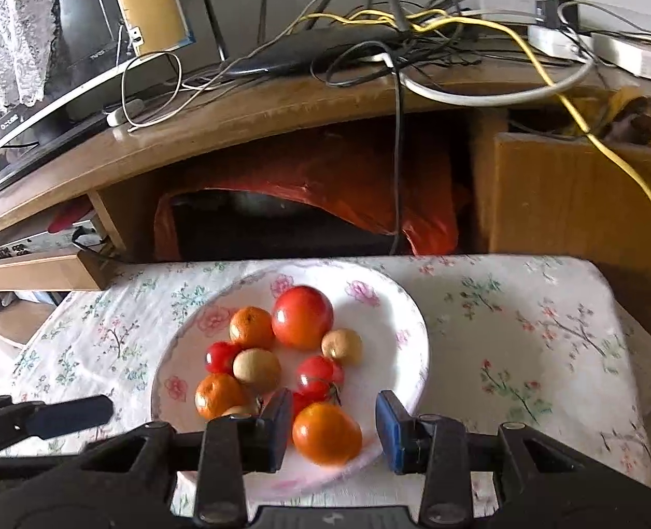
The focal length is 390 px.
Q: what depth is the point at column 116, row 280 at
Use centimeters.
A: 40.8 centimeters
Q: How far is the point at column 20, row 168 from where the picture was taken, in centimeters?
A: 54.7 centimeters
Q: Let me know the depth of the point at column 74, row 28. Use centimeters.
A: 42.6 centimeters
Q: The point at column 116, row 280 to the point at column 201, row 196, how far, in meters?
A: 0.140 meters
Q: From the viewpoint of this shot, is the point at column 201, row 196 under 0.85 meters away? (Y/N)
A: Y
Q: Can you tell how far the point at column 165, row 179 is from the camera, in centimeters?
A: 44.9 centimeters
